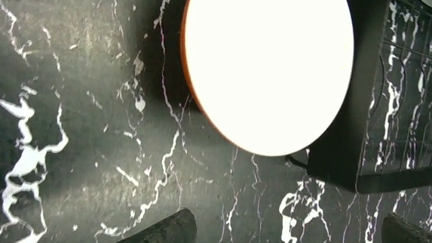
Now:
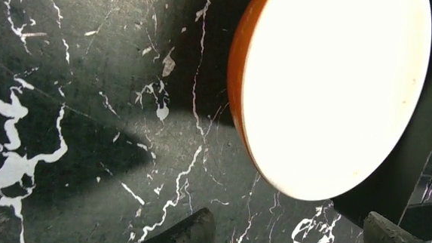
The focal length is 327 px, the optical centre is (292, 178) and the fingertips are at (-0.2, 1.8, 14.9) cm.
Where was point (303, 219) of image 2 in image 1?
[287, 194]
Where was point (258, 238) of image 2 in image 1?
[247, 214]
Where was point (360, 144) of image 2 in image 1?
[310, 106]
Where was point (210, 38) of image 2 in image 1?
[168, 40]
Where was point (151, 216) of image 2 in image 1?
[145, 195]
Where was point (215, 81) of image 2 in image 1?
[179, 75]
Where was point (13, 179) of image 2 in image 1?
[30, 167]
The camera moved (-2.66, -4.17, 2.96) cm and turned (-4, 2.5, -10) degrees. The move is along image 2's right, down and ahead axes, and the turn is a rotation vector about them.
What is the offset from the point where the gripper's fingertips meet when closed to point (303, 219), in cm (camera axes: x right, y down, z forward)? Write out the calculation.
In image 1: (287, 194)
Lens distortion: small
With the camera's turn undone = (287, 194) rotated by (4, -2.5, 10) degrees = (272, 169)
Shift in y = 169 - 219 = -50 px
Pixels from centre = 169 - 178 = -9 px
Depth = (focal length * move down - pixels from centre * move ahead) / shift = (327 * (-4.17) - (-9) * 2.96) / (-50) = (-1363.59 - (-26.64)) / (-50) = -1336.95 / (-50) = 26.7 cm
Right of the camera = (x - centre x) * depth / focal length = (303 - 292) * 26.7 / 327 = 0.9 cm
Down from the camera = (y - centre y) * depth / focal length = (219 - 178) * 26.7 / 327 = 3.3 cm
From the fingertips = (right, down, depth) - fingertips = (0.9, 3.3, 26.7) - (-0.2, 1.8, 14.9) = (1.1, 1.5, 11.8) cm
Would closing now pinch that exact spot? no
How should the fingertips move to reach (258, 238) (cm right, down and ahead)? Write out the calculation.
In image 1: (247, 214)
Lens distortion: small
With the camera's turn undone = (247, 214) rotated by (4, -2.5, 10) degrees = (229, 182)
Shift in y = 182 - 238 = -56 px
Pixels from centre = 182 - 178 = 4 px
Depth = (focal length * move down - pixels from centre * move ahead) / shift = (327 * (-4.17) - 4 * 2.96) / (-56) = (-1363.59 - 11.84) / (-56) = -1375.43 / (-56) = 24.6 cm
Right of the camera = (x - centre x) * depth / focal length = (258 - 292) * 24.6 / 327 = -2.6 cm
Down from the camera = (y - centre y) * depth / focal length = (238 - 178) * 24.6 / 327 = 4.5 cm
From the fingertips = (right, down, depth) - fingertips = (-2.6, 4.5, 24.6) - (-0.2, 1.8, 14.9) = (-2.4, 2.7, 9.7) cm
Would closing now pinch that exact spot? no
